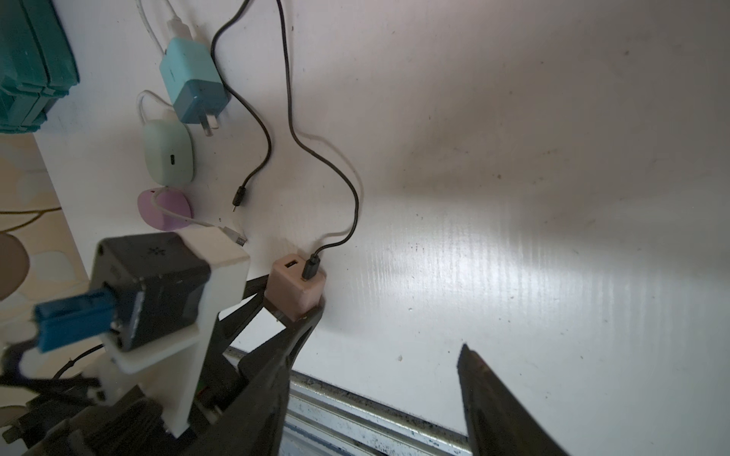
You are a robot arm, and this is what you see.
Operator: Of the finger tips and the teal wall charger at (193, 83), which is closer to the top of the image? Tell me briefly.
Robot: The teal wall charger at (193, 83) is nearer the top of the image than the finger tips.
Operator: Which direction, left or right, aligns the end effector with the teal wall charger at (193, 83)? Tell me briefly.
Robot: Hmm, left.
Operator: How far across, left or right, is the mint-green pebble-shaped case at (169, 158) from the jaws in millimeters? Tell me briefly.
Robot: Probably 192 mm to the left.
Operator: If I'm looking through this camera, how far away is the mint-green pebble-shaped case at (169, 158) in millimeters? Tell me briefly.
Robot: About 240 mm from the camera.
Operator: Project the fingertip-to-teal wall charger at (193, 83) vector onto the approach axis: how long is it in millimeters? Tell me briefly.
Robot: 154 mm along the approach axis.
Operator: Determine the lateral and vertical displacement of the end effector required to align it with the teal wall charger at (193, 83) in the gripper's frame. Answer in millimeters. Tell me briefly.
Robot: Move 137 mm to the left and 90 mm up.
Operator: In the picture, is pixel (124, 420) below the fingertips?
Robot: Yes.
